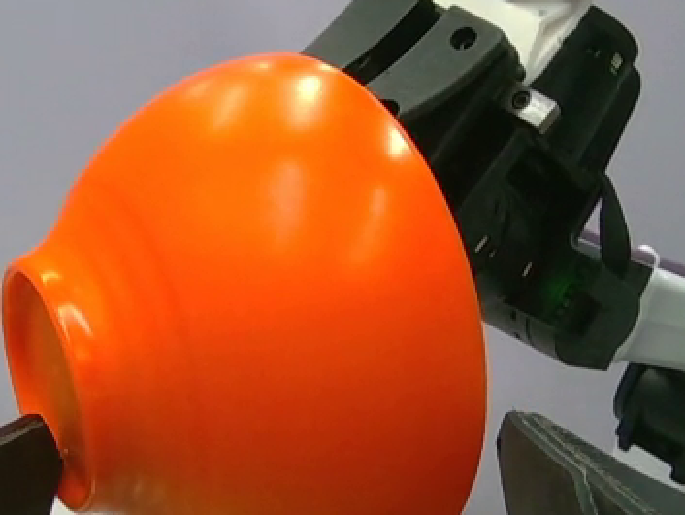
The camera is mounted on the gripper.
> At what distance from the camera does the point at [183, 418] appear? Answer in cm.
11.4 centimetres
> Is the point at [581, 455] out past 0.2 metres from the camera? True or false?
false
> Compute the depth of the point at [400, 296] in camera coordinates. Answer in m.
0.115 metres
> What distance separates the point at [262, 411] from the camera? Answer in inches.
4.4 inches
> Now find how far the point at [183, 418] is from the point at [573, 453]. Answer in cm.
6.0 centimetres
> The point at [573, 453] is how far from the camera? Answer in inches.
4.5 inches
